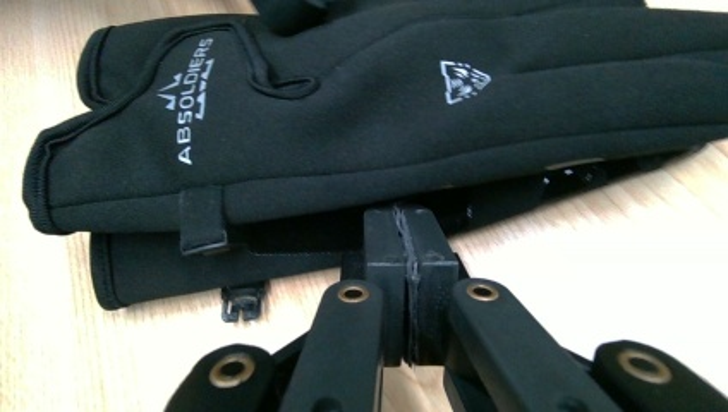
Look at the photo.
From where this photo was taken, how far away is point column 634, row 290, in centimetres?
10.7
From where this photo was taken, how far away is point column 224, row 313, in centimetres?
11.1
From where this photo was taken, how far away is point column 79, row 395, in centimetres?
10.5
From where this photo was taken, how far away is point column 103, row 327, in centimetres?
11.3
